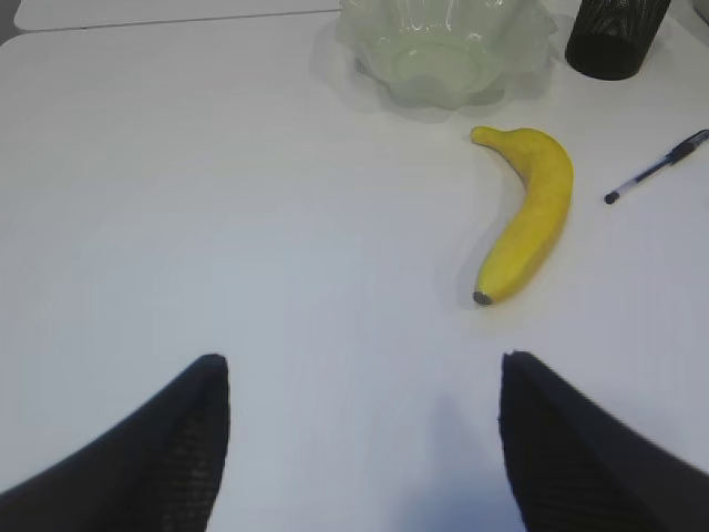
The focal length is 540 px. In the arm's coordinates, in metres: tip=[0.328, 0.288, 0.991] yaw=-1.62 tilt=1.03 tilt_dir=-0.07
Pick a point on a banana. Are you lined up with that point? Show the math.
Banana: pixel (527, 217)
Going straight down, the gripper lands: below the image
Error right in the image ≈ 0.133 m
Error up in the image ≈ 0.224 m
Image right, in the arm's axes = (cos(yaw), sin(yaw)) = (cos(-1.62), sin(-1.62)) = (-0.049, -0.999)
Image up, in the arm's axes = (-sin(yaw), cos(yaw)) = (0.999, -0.049)
Move = error right × image right + error up × image up = 0.133 × (-0.049, -0.999) + 0.224 × (0.999, -0.049) = (0.217, -0.144) m
Goal = tip + move = (0.328, 0.288) + (0.217, -0.144) = (0.545, 0.144) m
Distance to move = √(0.217² + (-0.144)²) = 0.260 m
Lined up (within 0.02 m)? 0.260 ≥ 0.02, so no
